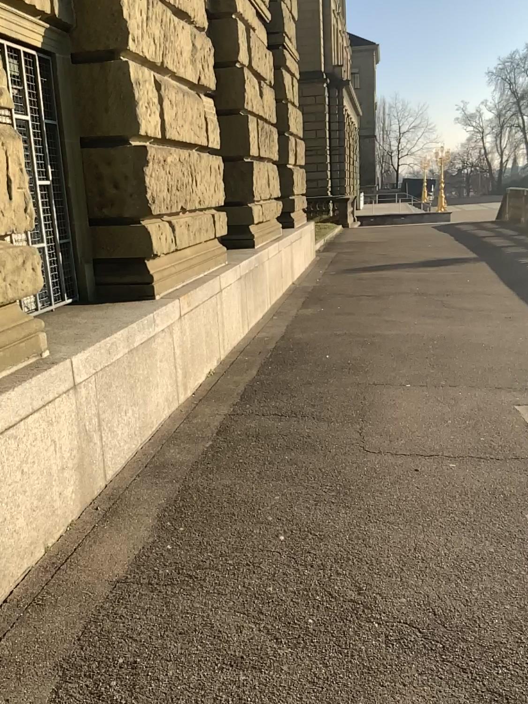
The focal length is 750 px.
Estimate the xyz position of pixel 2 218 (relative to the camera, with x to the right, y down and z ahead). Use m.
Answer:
(-1.04, -0.53, 3.01)

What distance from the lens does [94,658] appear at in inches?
93.1

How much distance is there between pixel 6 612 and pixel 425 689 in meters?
1.45

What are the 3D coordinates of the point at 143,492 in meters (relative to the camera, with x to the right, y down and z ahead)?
(-0.59, 0.69, 3.64)

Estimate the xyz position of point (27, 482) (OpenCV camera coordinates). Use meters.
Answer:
(-0.92, 0.50, 2.89)

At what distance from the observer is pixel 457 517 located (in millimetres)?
3297

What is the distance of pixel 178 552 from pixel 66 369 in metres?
0.91

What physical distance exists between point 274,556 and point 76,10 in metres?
3.63

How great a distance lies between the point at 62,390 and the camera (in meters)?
3.18

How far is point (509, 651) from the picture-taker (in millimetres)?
2363

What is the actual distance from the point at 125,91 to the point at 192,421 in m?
2.20

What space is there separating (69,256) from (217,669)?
324 centimetres

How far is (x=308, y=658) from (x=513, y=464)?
6.36 feet

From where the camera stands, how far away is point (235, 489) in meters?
3.66

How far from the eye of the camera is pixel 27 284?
10.4 ft

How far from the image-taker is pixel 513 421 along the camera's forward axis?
177 inches

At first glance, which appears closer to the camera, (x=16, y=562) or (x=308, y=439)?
(x=16, y=562)

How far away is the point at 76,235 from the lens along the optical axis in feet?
16.2

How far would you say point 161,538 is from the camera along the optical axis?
317 cm
